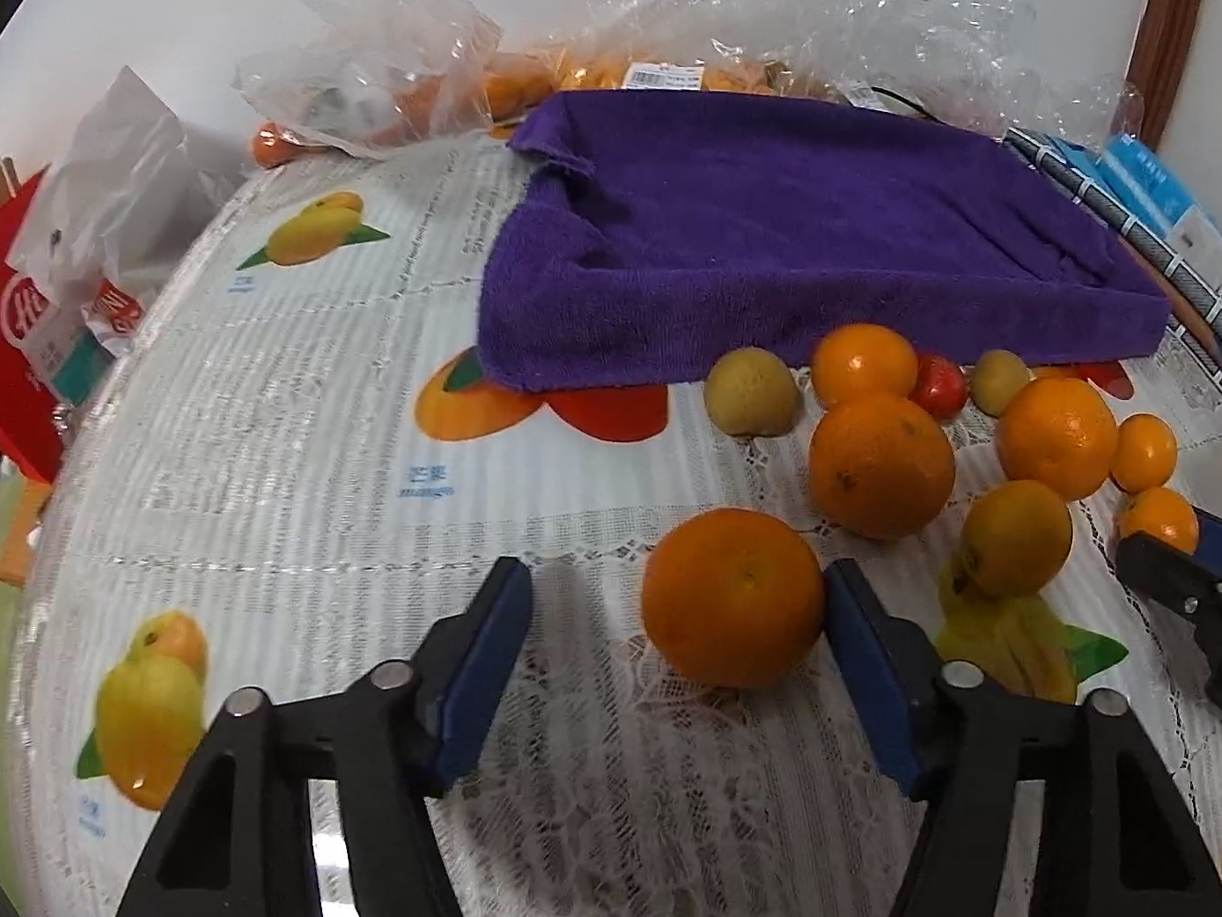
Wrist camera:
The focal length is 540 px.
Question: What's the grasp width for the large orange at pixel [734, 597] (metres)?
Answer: 0.038m

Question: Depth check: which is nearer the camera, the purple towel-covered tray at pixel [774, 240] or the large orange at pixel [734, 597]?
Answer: The large orange

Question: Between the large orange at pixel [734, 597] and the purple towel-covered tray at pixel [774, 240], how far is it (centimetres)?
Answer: 17.9cm

